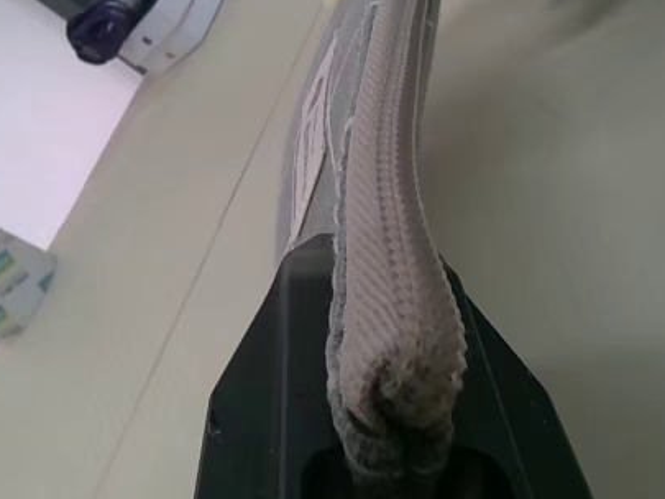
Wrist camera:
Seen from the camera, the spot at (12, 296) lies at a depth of 55 cm.
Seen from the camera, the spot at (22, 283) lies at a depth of 55 cm.
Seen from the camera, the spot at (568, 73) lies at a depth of 20 cm.
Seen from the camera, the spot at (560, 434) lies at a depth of 7 cm.
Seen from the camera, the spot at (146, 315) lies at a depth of 36 cm.
